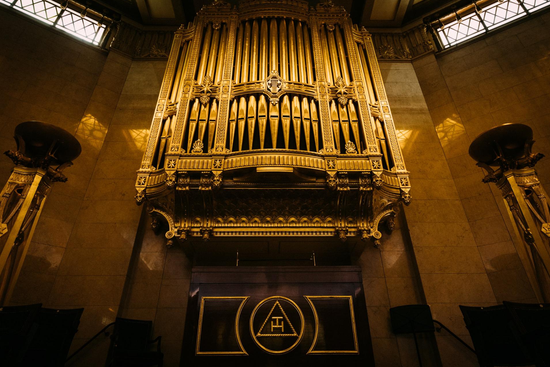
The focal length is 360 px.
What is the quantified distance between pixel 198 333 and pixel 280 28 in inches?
250

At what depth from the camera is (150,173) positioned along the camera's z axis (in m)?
5.76

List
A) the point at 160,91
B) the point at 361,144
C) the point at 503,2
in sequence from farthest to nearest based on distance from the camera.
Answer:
the point at 503,2 → the point at 160,91 → the point at 361,144

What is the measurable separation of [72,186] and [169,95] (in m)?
2.59

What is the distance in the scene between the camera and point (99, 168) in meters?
7.47

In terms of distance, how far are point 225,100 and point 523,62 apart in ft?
22.3

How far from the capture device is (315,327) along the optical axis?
5.09 m

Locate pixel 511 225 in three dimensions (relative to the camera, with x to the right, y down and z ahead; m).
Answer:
(4.24, 0.76, 6.53)

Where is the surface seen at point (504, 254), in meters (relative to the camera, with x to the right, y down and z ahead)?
(3.99, 1.24, 6.31)

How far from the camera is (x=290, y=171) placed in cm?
540

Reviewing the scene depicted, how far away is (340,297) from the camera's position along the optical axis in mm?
5344

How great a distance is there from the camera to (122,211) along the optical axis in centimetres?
696

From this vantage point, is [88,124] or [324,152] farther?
[88,124]

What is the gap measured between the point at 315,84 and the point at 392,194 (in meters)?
2.51

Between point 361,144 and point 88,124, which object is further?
point 88,124

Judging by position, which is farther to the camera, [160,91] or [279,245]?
[160,91]

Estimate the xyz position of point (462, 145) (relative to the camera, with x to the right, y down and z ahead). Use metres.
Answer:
(3.97, -0.80, 7.72)

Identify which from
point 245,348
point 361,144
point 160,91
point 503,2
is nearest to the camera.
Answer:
point 245,348

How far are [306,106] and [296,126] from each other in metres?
0.53

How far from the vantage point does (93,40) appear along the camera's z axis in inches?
370

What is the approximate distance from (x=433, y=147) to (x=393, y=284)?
327 cm

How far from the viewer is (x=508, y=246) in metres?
6.38

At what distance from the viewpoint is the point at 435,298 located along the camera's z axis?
603 cm
